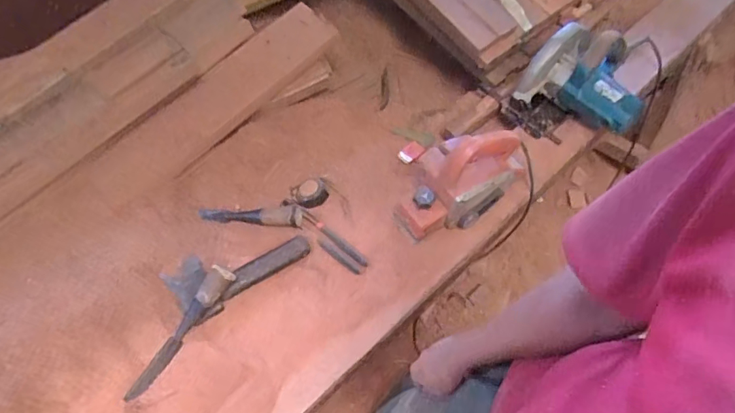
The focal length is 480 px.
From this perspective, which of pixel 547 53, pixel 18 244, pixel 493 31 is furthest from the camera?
pixel 493 31

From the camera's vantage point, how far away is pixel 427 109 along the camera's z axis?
1276mm

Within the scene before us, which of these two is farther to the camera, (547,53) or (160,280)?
(547,53)

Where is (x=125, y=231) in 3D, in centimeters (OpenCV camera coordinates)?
(-44.6, 4.5, 88.6)

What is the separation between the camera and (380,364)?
4.943 feet

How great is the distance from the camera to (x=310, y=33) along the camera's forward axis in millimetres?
1177

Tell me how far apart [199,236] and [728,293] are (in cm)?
86.7

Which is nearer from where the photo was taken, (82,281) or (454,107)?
(82,281)

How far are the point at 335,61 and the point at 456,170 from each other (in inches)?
20.61

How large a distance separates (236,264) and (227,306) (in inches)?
3.61

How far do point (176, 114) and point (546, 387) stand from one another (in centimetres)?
89.5

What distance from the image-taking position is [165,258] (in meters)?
0.863

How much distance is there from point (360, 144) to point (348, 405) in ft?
2.763

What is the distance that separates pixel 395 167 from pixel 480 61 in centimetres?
39.5

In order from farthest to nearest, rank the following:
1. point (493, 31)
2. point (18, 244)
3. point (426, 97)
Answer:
point (426, 97) > point (493, 31) > point (18, 244)

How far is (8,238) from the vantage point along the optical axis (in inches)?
35.41

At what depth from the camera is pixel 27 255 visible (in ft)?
2.895

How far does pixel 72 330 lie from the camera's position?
77.1 cm

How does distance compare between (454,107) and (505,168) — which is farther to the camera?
(454,107)

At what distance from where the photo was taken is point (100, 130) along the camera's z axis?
0.968m

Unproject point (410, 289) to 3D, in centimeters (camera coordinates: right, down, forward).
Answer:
(7.7, 14.7, 85.6)

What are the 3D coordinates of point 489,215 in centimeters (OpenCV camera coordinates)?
(23.8, 1.8, 93.7)

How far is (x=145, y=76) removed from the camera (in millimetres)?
974
